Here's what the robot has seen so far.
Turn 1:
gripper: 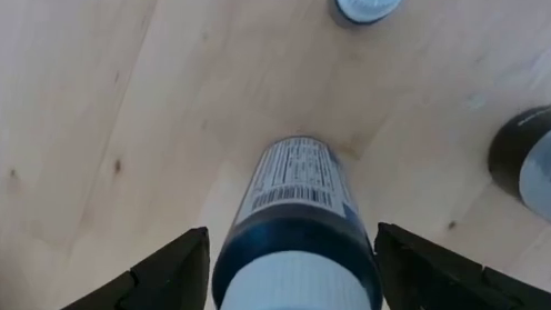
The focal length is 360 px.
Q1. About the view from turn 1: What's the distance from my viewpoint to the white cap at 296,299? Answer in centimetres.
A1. 5.6cm.

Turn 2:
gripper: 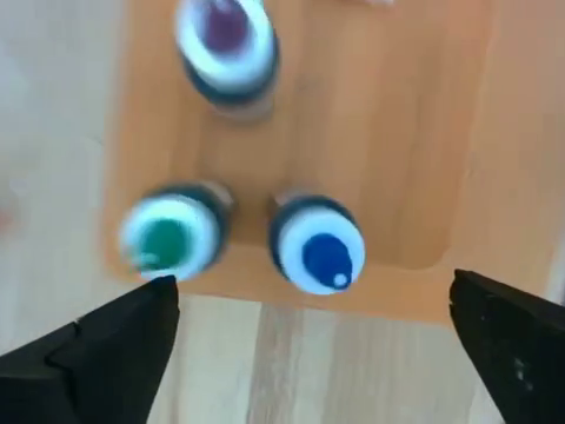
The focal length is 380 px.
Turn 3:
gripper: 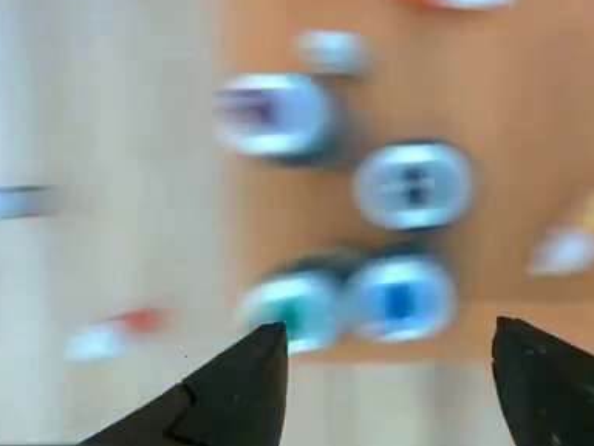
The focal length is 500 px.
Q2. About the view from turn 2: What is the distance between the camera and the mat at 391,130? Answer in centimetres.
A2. 21.0cm.

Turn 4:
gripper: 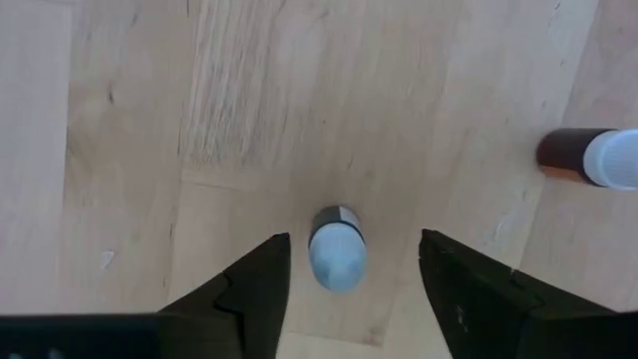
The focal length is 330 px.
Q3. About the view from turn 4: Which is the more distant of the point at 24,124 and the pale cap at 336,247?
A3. The point at 24,124.

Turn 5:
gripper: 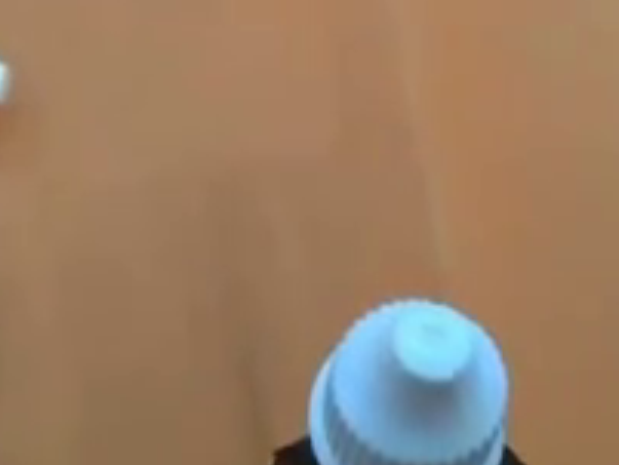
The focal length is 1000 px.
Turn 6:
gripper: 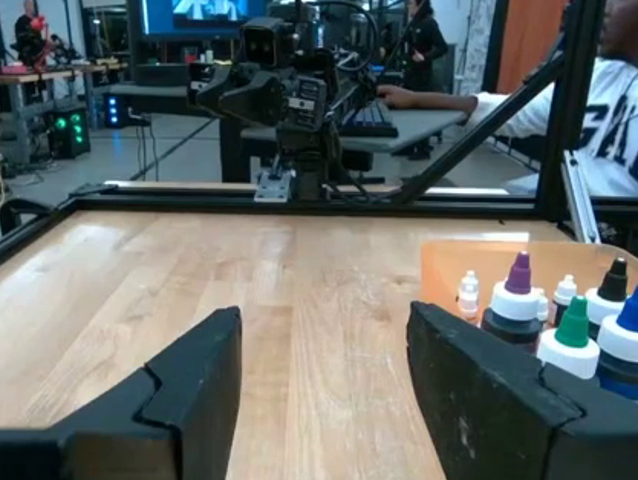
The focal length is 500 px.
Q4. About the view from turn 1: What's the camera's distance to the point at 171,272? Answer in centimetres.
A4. 7.1cm.

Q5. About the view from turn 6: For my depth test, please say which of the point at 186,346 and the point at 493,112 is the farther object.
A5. The point at 493,112.

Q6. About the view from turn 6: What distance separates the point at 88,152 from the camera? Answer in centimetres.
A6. 435.1cm.

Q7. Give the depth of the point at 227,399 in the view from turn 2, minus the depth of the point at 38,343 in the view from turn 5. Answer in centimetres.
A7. 8.3cm.

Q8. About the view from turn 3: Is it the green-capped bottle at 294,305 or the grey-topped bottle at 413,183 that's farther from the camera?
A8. The grey-topped bottle.

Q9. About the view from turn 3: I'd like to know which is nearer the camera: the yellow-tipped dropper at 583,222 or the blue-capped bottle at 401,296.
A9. The blue-capped bottle.

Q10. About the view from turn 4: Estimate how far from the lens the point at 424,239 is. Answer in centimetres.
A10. 10.1cm.

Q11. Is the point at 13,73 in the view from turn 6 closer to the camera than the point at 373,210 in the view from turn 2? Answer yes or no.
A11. No.

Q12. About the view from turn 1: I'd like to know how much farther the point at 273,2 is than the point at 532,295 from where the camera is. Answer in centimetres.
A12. 6.7cm.

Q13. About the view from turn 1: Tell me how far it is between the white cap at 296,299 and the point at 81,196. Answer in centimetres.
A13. 14.1cm.

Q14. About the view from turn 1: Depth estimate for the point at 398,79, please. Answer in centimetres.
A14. 13.6cm.

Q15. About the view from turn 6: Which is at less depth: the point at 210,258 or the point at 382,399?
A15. The point at 382,399.

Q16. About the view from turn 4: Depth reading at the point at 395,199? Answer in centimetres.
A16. 12.8cm.

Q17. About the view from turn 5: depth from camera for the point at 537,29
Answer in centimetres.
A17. 16.2cm.

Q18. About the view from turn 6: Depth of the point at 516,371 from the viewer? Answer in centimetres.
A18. 7.5cm.

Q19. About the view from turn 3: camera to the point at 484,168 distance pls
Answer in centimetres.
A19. 23.8cm.

